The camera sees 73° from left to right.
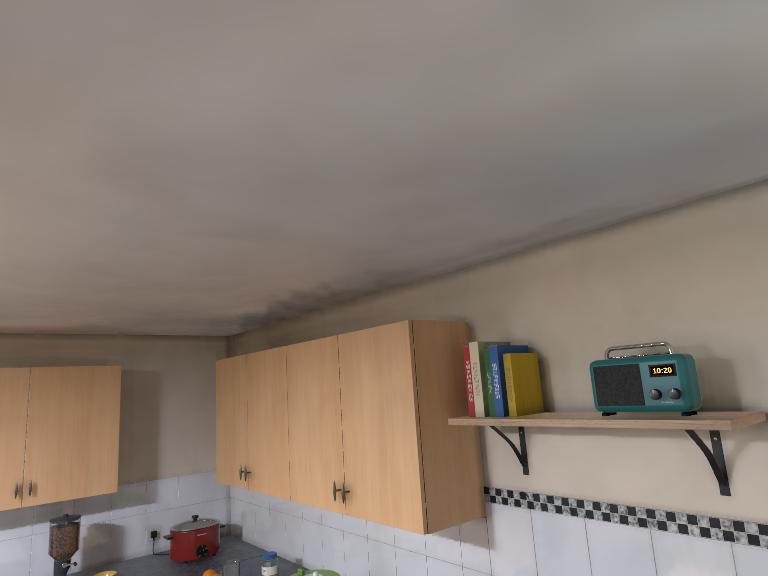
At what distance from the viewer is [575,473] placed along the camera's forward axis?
5.382 feet

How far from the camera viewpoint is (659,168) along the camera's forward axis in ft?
3.880

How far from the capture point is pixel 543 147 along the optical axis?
103.5 cm

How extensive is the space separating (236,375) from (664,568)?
87.92 inches

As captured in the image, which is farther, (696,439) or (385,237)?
(385,237)

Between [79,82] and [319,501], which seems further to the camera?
[319,501]

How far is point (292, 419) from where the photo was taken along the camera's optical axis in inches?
94.98

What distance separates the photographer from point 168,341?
356.6 centimetres

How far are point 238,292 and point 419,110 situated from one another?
1605 millimetres

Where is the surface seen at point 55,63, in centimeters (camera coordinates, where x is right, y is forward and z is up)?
(-43.8, 68.7, 30.0)

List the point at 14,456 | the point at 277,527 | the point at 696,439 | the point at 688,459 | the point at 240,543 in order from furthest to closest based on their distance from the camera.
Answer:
1. the point at 240,543
2. the point at 277,527
3. the point at 14,456
4. the point at 688,459
5. the point at 696,439

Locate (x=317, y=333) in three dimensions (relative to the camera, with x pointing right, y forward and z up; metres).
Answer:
(-0.374, 2.895, -0.256)

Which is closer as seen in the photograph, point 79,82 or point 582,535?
point 79,82

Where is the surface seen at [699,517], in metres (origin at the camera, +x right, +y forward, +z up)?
(0.830, 1.355, -0.604)

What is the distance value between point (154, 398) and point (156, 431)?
0.216m

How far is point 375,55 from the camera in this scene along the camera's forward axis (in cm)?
71.4

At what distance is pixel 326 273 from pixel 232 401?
1.338 meters

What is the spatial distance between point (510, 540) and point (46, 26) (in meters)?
1.886

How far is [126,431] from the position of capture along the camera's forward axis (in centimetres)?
329.9

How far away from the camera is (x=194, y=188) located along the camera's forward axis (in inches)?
44.22

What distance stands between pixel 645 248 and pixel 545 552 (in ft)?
3.382

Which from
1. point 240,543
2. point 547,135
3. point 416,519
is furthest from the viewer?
point 240,543

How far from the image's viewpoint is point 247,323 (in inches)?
128.31
